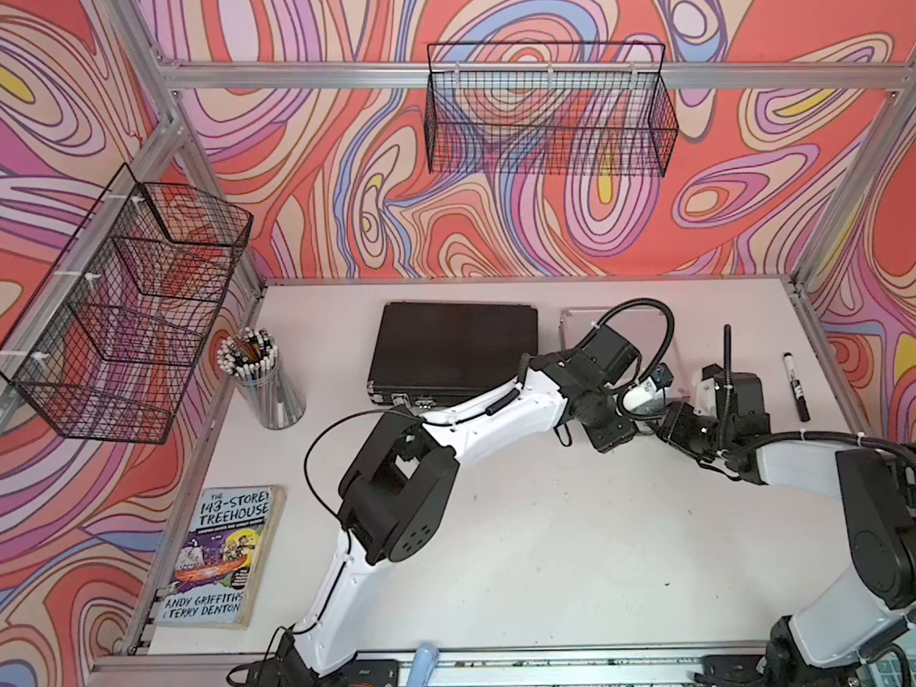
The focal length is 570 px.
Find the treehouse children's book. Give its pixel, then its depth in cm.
(228, 549), 83.9 cm
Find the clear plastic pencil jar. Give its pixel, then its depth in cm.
(248, 353), 91.1 cm
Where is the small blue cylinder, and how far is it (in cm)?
(424, 658), 74.1 cm
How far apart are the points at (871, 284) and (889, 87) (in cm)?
33.1
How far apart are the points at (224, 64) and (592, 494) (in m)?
0.894
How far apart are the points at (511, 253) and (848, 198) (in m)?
0.655
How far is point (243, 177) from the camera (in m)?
1.059
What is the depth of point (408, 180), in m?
1.081
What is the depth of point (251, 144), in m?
1.006
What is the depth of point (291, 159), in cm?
104.0
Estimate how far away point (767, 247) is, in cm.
121.5
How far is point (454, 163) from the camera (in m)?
1.051
